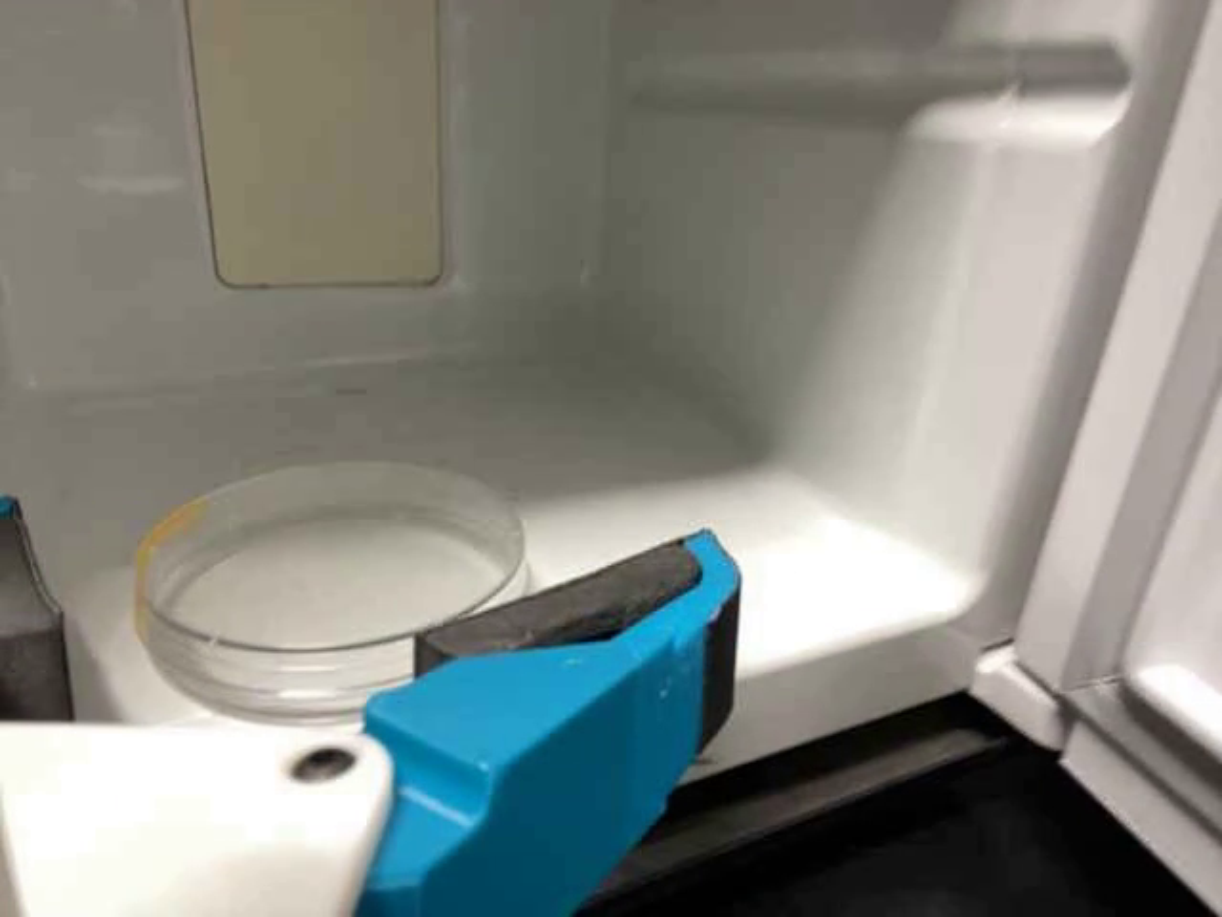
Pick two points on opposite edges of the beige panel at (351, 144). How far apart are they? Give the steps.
Real size: about 10.7 cm
Edge pixels: (199, 144), (442, 144)
Apparent size = 442 - 199 = 243 px
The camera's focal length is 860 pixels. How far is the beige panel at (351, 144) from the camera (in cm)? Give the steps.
Depth = focal length * real size / apparent size = 860 * 10.7 / 243 = 37.9 cm
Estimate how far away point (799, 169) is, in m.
0.31
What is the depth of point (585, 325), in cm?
48.6
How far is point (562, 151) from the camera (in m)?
0.44
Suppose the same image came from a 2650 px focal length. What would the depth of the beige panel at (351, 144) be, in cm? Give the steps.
Depth = focal length * real size / apparent size = 2650 * 10.7 / 243 = 116.7 cm
